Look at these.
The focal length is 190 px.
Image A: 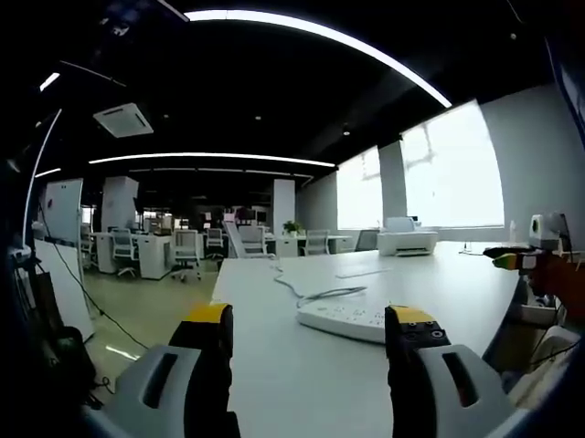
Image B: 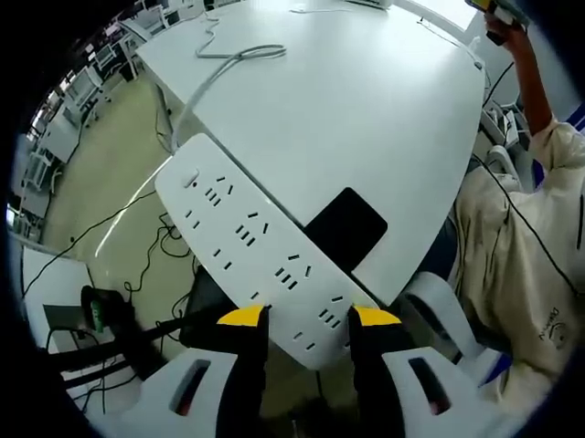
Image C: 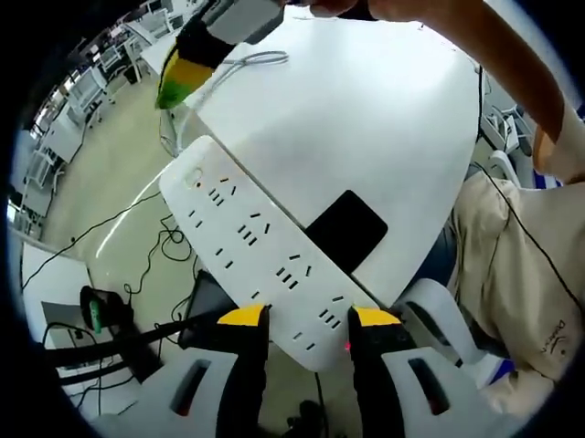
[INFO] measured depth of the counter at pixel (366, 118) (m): 0.19
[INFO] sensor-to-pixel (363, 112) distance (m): 0.20
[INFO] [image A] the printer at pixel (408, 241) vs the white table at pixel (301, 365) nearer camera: white table
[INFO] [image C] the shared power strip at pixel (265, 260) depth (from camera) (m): 0.13
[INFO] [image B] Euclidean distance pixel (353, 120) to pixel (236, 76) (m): 0.17
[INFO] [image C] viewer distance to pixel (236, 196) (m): 0.14
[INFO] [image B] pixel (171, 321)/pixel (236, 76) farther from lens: pixel (171, 321)
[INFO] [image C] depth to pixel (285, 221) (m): 0.14
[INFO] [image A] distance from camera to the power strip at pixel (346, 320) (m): 0.29
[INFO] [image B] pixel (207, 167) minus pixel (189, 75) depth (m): -0.06
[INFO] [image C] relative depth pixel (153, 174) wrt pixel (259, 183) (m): 0.80
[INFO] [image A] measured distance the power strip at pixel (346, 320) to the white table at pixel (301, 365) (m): 0.11
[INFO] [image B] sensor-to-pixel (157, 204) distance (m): 0.89
